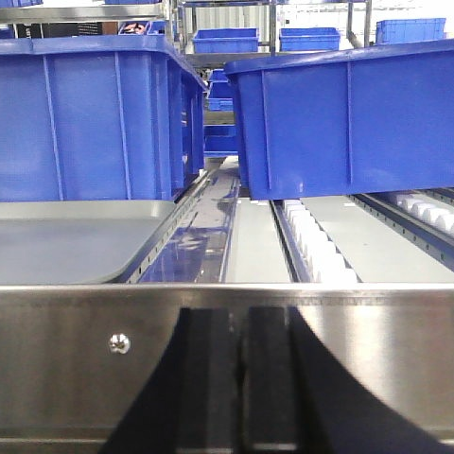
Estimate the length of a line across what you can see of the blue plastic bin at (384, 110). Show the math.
True size ≈ 17.6 cm
Edge pixels: (380, 46), (391, 190)
Size in pixels = √((391 − 380)² + (190 − 46)²) = 144 px
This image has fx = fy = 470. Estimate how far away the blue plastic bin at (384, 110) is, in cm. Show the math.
Depth = focal length × true size / size in pixels = 470 × 17.6 / 144 = 57.4 cm
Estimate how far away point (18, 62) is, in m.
0.444
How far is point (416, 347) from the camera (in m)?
0.194
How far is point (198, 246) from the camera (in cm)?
33.7
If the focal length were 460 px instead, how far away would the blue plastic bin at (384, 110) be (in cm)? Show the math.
Depth = focal length × true size / size in pixels = 460 × 17.6 / 144 = 56.2 cm
